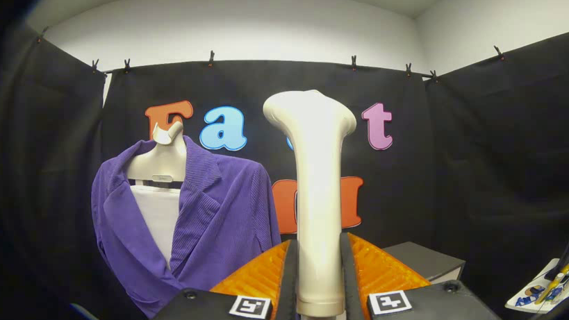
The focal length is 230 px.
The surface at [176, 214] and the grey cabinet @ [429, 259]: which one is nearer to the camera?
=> the surface at [176, 214]
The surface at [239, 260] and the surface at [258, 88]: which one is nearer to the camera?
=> the surface at [239, 260]
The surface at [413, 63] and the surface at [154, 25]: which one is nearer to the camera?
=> the surface at [154, 25]
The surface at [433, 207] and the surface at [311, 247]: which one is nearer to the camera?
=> the surface at [311, 247]
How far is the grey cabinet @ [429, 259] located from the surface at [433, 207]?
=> around 720 millimetres
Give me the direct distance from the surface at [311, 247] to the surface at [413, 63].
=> around 2588 millimetres
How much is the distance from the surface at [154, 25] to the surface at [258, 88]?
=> around 1615 millimetres
